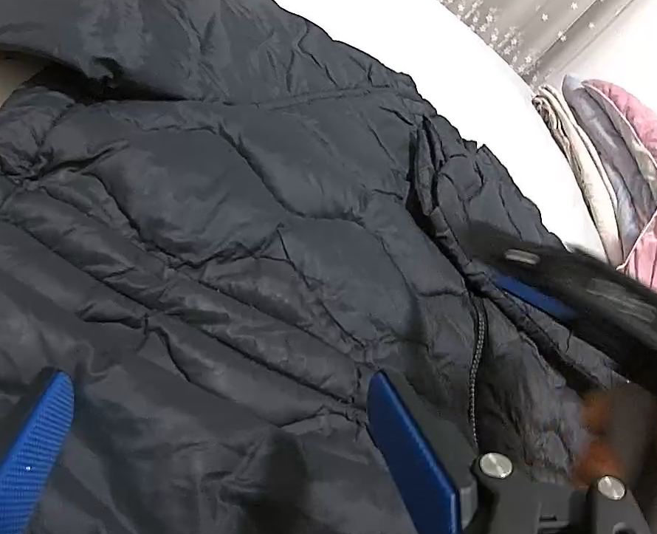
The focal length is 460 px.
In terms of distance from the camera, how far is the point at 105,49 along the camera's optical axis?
0.558 feet

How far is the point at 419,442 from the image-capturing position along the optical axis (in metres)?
0.084

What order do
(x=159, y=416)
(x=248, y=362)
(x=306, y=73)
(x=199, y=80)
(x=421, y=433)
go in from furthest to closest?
(x=306, y=73) → (x=199, y=80) → (x=248, y=362) → (x=159, y=416) → (x=421, y=433)

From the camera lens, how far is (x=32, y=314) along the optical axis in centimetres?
10.7

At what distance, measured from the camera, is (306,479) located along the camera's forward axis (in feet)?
0.471

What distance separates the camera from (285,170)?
0.730 feet

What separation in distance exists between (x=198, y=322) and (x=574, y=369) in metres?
0.324

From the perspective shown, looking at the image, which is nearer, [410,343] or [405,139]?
[410,343]

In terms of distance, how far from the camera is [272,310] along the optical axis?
181 millimetres

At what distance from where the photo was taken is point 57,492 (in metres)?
0.089

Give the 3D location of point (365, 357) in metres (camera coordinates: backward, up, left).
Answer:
(-0.203, -0.040, -0.018)

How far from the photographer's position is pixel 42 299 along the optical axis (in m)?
0.114

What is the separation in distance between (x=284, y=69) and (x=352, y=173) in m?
0.086

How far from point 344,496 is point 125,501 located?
0.079 m

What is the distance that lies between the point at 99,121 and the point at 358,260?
0.137 m

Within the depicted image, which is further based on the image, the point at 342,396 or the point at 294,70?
the point at 294,70

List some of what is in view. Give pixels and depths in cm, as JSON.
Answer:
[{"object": "dark navy quilted puffer jacket", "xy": [178, 251], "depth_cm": 16.3}]

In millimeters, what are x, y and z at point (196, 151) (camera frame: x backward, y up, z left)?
(-191, 52, 57)
